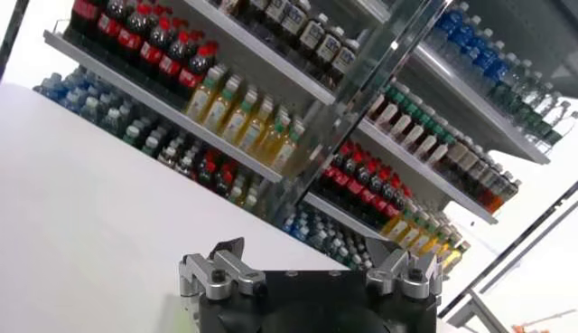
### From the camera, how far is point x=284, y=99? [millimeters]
Roughly 1377 millimeters from the viewpoint.

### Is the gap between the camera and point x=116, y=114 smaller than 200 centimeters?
yes

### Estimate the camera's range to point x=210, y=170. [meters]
Estimated at 1.144 meters.

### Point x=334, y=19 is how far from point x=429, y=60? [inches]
I'd say 16.5 inches.

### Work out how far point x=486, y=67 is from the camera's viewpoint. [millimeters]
Somewhere near 1188 millimeters.

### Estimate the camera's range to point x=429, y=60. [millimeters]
Around 1131 millimeters.

